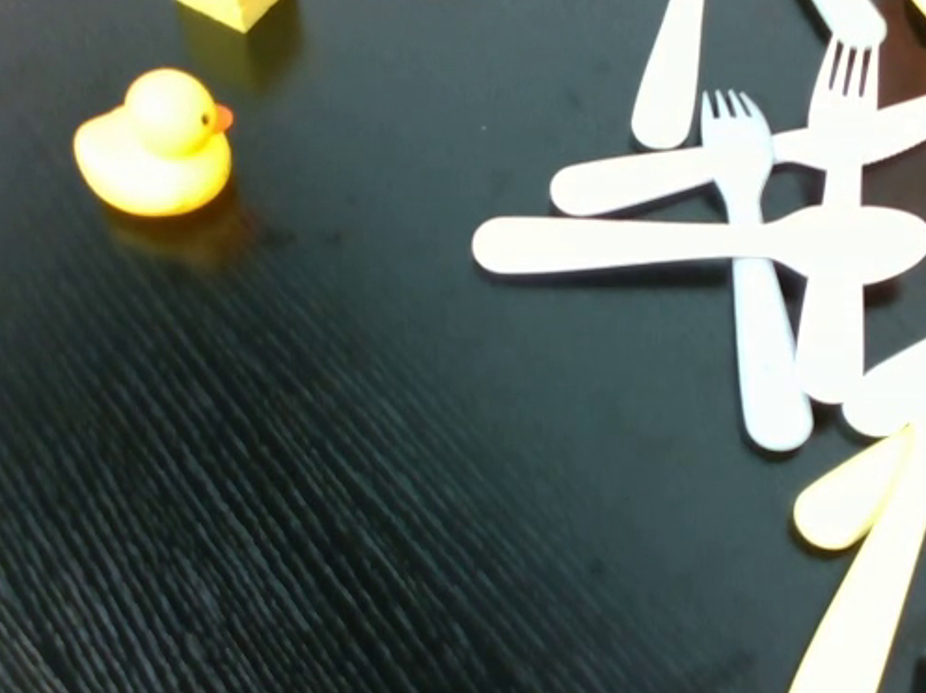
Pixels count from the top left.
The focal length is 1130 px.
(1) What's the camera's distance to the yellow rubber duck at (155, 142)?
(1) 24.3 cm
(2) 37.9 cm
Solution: 2
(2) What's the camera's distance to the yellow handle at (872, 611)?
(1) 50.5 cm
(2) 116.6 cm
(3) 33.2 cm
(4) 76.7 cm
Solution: 3
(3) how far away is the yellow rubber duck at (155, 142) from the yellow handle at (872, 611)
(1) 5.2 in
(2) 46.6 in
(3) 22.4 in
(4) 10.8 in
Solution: 4
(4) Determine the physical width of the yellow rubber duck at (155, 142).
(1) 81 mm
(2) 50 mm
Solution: 2
